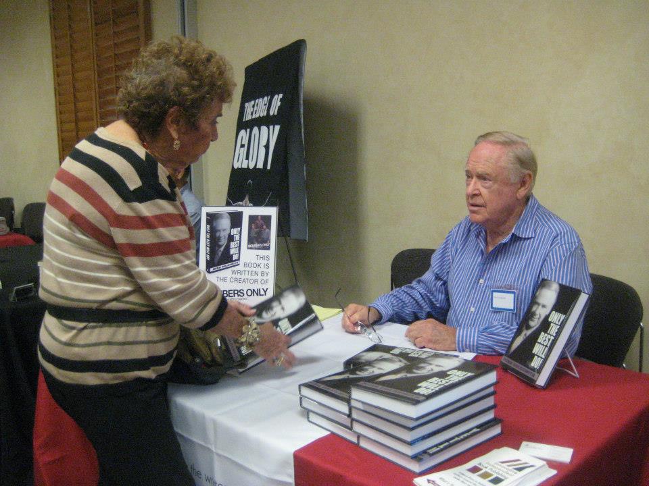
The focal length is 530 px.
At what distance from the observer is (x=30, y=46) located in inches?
248

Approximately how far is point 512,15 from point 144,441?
2.47 meters

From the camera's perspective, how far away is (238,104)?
4324 mm

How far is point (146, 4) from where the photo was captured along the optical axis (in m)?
4.79

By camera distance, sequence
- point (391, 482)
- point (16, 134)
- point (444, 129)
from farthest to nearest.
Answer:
point (16, 134) → point (444, 129) → point (391, 482)

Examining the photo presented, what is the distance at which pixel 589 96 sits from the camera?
2.38 meters

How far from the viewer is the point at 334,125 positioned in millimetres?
3465

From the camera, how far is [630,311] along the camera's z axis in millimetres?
1922

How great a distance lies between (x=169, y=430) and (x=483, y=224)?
1286mm

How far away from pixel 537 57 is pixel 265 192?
163 centimetres

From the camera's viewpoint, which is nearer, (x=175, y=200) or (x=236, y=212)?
(x=175, y=200)

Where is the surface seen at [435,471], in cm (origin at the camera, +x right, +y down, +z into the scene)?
(20, 41, 95)

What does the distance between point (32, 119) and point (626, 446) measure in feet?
23.2

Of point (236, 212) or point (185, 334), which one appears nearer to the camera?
point (185, 334)

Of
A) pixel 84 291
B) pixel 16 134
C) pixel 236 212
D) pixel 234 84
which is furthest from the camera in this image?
pixel 16 134

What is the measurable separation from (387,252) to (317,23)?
1.59 meters

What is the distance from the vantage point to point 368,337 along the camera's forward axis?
5.83 feet

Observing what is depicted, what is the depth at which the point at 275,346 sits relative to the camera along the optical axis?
137 cm

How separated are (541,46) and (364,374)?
2035 millimetres

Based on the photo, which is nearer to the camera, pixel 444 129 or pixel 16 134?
pixel 444 129

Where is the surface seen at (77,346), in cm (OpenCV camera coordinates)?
(-53, 22, 113)

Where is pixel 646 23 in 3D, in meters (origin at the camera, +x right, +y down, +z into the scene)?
(1.33, -0.91, 2.19)

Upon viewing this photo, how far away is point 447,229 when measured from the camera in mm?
2955
